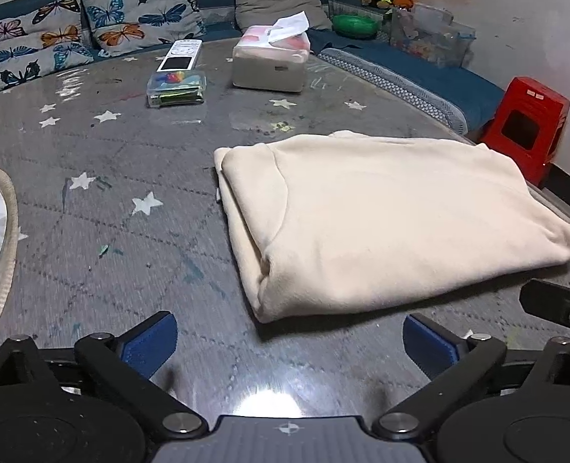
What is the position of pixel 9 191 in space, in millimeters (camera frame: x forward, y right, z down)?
(252, -237, -33)

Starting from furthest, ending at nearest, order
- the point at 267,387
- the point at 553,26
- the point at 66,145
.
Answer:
1. the point at 553,26
2. the point at 66,145
3. the point at 267,387

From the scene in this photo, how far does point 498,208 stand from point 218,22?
2174 mm

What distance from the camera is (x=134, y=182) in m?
0.27

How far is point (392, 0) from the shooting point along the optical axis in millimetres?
1964

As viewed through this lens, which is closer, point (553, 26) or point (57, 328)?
point (57, 328)

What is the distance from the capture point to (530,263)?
226 millimetres

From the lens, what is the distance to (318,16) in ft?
6.82

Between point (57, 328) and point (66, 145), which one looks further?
point (66, 145)

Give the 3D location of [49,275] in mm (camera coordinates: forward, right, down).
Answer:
(198, -148, 29)

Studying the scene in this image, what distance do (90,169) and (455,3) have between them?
88.94 inches

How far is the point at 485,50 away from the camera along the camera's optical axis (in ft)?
5.59

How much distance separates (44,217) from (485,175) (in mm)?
371

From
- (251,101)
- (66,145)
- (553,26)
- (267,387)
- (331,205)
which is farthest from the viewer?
(553,26)

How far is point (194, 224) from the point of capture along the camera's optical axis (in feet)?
0.80

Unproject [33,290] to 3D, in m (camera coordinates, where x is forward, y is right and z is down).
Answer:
(0.188, -0.155, 0.037)

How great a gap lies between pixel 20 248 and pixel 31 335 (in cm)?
7.7

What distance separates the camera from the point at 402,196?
0.805 ft

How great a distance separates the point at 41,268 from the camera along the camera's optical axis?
201mm

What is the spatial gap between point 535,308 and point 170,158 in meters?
0.29

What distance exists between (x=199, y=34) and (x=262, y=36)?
66.28 inches

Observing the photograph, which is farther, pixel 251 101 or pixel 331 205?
pixel 251 101

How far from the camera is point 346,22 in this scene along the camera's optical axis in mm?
1935
